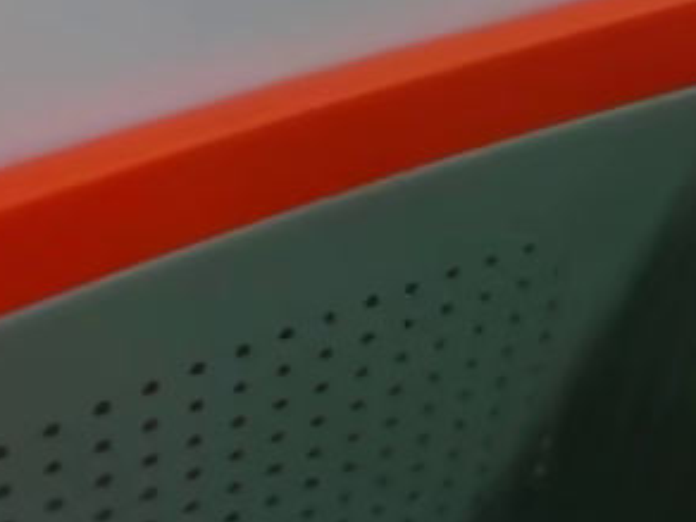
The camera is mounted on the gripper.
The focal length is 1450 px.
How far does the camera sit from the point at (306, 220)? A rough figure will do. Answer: around 26 cm
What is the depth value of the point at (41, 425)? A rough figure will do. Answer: around 25 cm
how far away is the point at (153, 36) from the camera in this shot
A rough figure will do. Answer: around 24 cm
